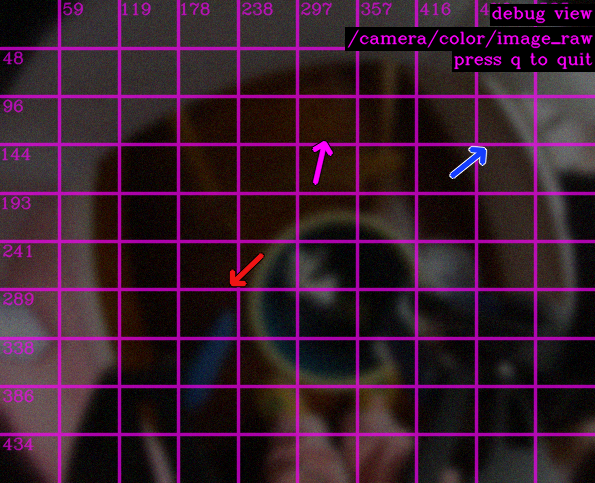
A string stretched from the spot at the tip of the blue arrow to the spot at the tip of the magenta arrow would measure 45.4 centimeters.
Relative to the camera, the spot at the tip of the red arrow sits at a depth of 53.5 centimeters.
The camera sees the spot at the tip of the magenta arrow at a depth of 58.8 centimeters.
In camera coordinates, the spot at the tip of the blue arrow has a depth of 41.7 centimeters.
